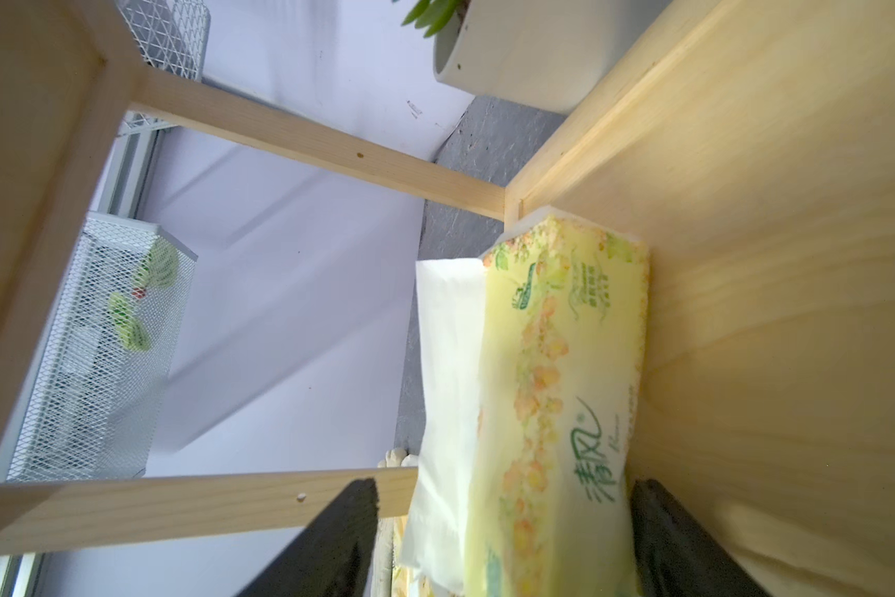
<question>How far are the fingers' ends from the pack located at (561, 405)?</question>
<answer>3.4 cm.</answer>
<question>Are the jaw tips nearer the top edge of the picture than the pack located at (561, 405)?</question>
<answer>No.</answer>
